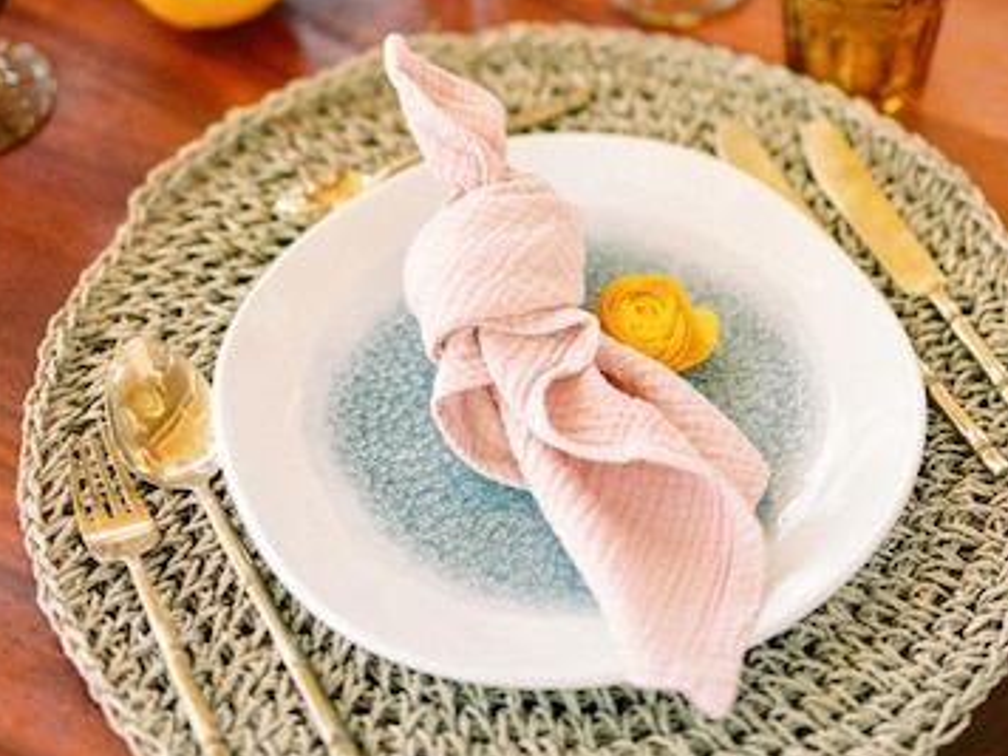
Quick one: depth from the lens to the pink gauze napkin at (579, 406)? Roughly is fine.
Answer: 107 cm
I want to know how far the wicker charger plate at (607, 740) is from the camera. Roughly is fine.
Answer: 103 cm
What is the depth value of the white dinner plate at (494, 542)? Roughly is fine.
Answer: 107 cm
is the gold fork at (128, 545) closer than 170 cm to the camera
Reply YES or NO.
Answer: YES
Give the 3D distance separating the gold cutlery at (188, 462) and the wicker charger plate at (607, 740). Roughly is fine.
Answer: 19 cm
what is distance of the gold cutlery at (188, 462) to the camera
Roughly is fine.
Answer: 111 cm
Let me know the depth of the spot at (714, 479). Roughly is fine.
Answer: 105 cm
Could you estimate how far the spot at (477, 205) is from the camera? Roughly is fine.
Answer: 110 cm
